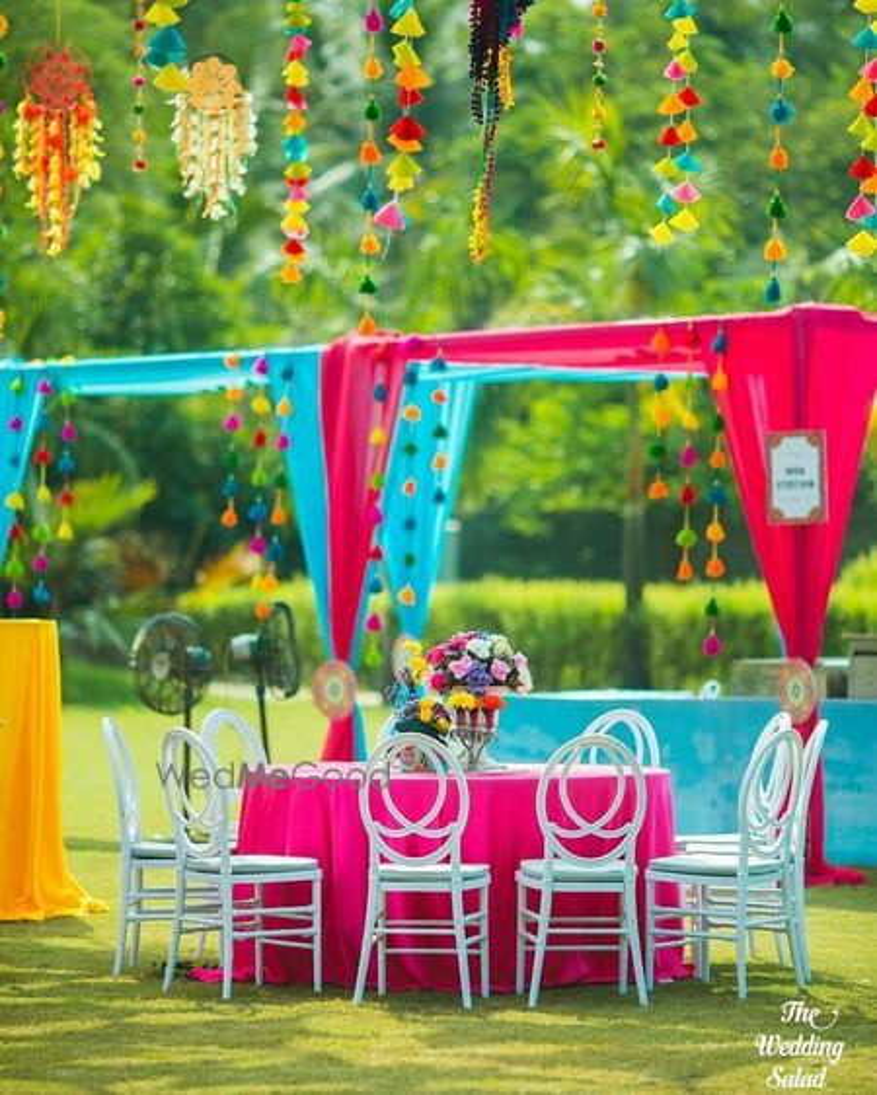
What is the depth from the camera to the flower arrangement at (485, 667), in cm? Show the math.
Edge pixels: (426, 677), (532, 677)
True size across the view ≈ 34.1 cm
Size in pixels = 532 - 426 = 106 px
Focal length ≈ 3180 px
Distance = focal length * true size / size in pixels = 3180 * 34.1 / 106 = 1023.0 cm
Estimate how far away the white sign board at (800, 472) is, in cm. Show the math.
Edge pixels: (797, 431), (797, 525)
True size across the view ≈ 38.3 cm
Size in pixels = 525 - 431 = 94 px
Distance = focal length * true size / size in pixels = 3180 * 38.3 / 94 = 1295.7 cm
